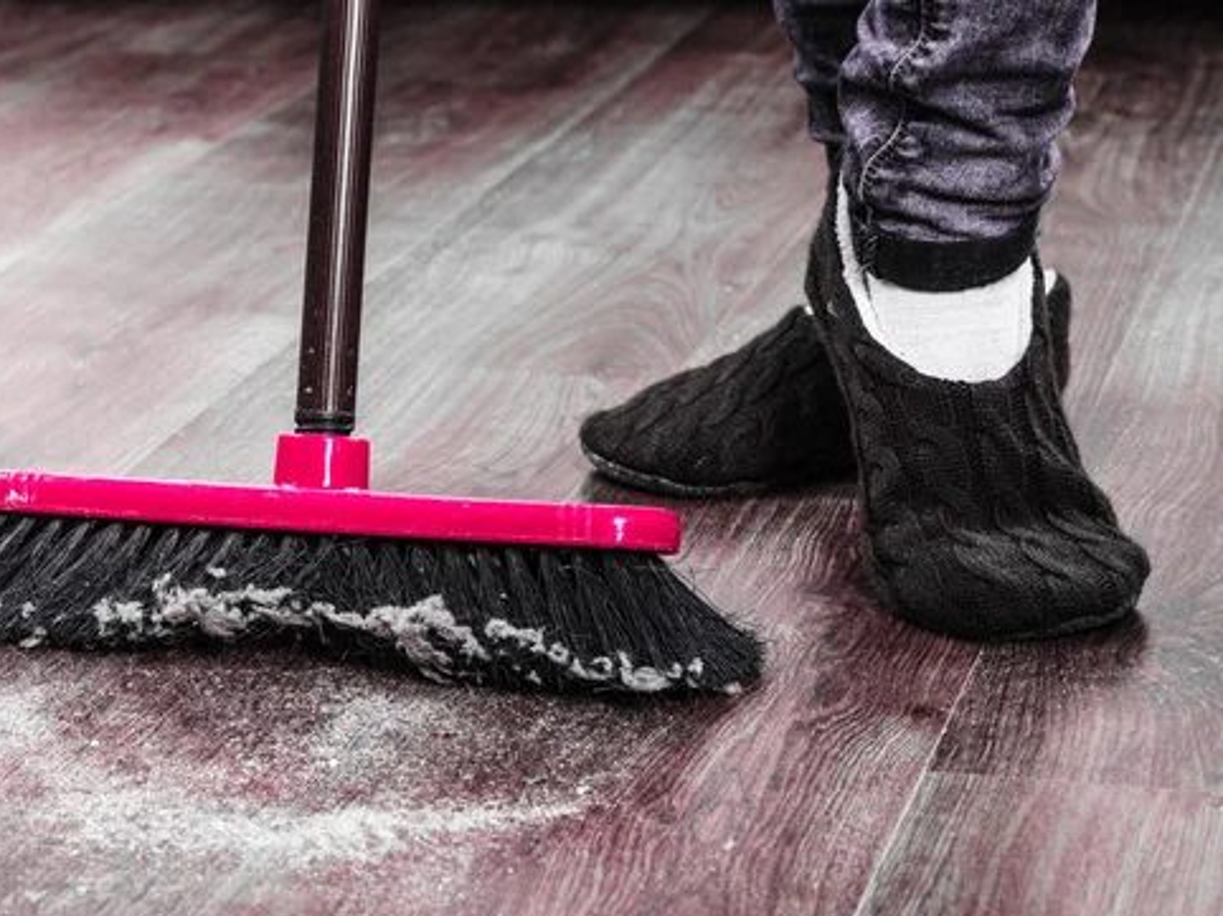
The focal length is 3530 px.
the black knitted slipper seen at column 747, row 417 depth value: 1.5 m
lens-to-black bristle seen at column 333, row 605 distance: 1.3 m
